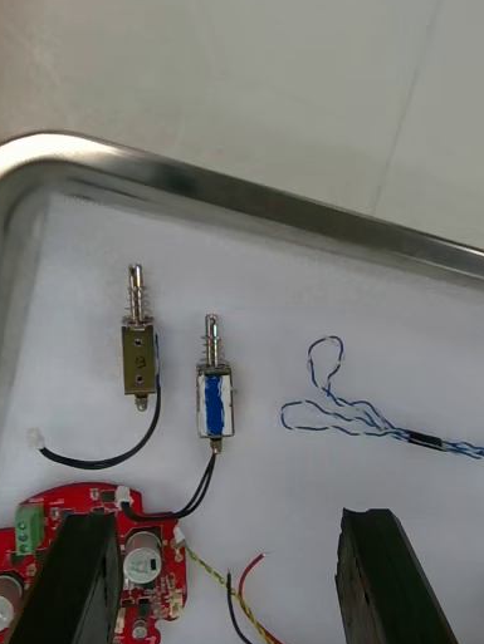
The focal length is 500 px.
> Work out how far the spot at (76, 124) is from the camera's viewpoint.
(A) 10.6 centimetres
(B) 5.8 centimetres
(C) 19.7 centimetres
(C)
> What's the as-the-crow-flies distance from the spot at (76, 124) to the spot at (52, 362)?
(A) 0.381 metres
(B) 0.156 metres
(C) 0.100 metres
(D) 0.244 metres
(C)
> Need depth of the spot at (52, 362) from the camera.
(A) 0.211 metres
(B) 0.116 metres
(A)
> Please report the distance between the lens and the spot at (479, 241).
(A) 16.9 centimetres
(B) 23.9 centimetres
(B)
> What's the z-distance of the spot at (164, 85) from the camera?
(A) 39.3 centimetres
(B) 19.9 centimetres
(B)
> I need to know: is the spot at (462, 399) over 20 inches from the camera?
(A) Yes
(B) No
(B)
